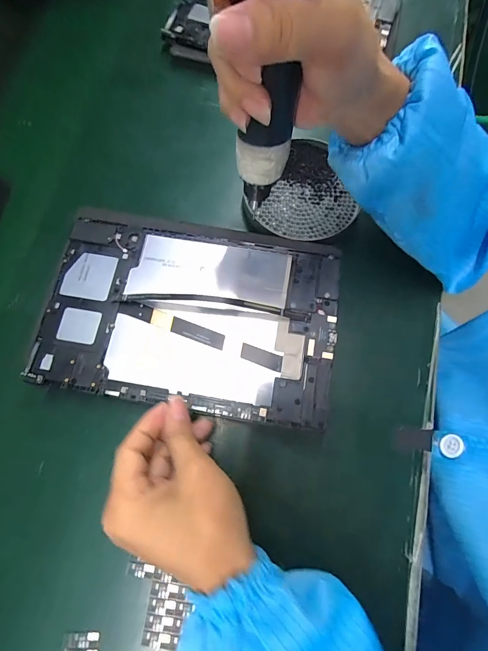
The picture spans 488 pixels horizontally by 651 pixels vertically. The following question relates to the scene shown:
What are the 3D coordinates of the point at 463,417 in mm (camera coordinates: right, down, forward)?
(198, 83, 315)

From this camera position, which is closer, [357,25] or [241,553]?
[357,25]

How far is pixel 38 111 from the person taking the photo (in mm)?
392

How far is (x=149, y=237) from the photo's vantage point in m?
0.314

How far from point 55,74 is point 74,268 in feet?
0.887

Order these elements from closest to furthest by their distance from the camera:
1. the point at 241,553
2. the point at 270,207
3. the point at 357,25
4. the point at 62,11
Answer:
the point at 357,25
the point at 241,553
the point at 270,207
the point at 62,11

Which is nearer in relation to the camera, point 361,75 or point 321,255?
point 361,75

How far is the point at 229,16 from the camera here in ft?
0.460

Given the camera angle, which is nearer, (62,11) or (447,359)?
(447,359)

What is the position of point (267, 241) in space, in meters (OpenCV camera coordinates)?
(0.021, -0.076, 0.316)

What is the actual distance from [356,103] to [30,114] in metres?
0.382

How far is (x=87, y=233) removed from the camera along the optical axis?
31.3cm

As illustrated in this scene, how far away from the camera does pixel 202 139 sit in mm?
360

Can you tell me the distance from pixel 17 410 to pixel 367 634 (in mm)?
300

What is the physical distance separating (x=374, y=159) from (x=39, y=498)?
1.143ft

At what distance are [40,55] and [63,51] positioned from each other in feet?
0.126

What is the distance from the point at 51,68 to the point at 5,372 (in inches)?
14.11

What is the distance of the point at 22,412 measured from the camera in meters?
0.296

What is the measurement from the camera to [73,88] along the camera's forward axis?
39.1 cm

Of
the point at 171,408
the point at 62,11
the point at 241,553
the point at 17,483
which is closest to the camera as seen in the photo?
the point at 241,553

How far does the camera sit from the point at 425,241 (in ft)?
0.894

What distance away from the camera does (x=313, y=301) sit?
29.6 centimetres

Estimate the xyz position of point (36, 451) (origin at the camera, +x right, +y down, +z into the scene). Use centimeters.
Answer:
(-17.1, 10.4, 28.8)
